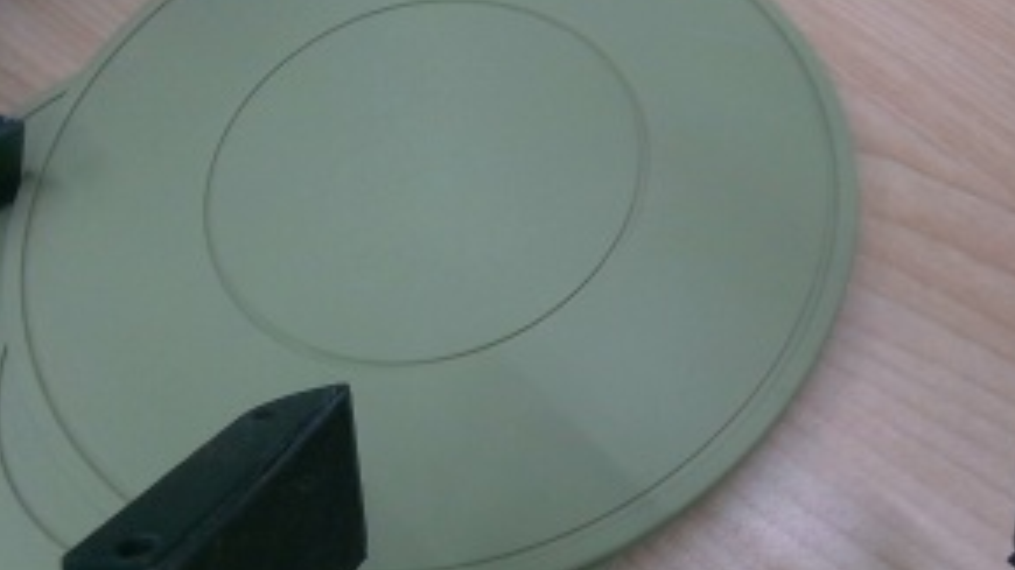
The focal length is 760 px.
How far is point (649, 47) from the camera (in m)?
0.16
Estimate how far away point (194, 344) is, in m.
0.14
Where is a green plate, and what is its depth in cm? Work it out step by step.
Pixel: (442, 176)
Opposite edges: (8, 278), (845, 278)
Size in the image = 845 - 8 = 837 px
Physical size: about 15.5 cm
Depth = focal length * physical size / size in the image = 760 * 15.5 / 837 = 14.1 cm
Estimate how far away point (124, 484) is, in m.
0.13
